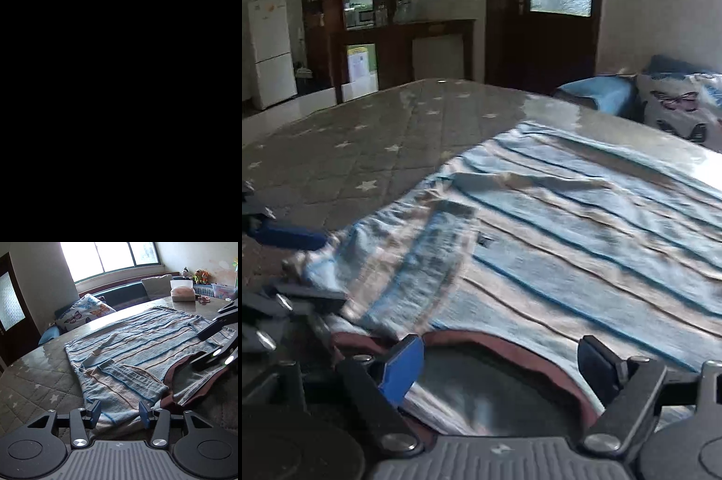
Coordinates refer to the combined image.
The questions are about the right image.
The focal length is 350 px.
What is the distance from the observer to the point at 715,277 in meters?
0.241

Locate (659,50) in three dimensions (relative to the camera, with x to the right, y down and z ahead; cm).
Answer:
(96.9, -107.5, 153.8)

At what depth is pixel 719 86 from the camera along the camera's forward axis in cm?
119.1

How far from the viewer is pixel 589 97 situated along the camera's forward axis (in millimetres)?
1188

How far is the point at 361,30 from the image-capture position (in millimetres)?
2043

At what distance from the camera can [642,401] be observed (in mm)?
66

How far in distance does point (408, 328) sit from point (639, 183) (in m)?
0.305

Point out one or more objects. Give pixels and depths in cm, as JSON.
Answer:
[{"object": "shirt", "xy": [617, 252], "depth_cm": 26.7}]

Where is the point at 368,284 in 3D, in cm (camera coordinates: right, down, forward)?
(-7.8, 2.9, 22.7)

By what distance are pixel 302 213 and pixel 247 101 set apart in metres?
4.573

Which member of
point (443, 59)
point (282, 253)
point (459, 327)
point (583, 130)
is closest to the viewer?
point (459, 327)

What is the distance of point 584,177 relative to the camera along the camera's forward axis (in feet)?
1.219

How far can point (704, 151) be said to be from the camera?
473mm

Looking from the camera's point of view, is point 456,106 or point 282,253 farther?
point 456,106

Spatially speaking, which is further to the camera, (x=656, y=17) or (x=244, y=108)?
(x=244, y=108)

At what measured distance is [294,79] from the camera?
354.1 cm

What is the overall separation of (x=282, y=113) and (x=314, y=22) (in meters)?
1.412

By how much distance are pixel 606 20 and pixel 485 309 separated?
2.084 meters
